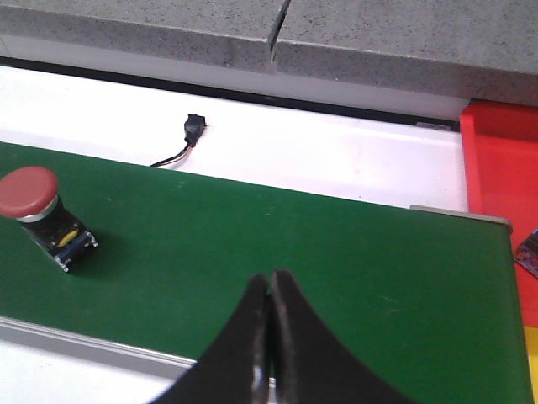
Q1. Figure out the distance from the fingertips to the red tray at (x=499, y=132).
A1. About 44.7 cm.

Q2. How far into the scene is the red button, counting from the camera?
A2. About 24.7 cm.

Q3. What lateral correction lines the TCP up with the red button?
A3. 14.5 cm to the left.

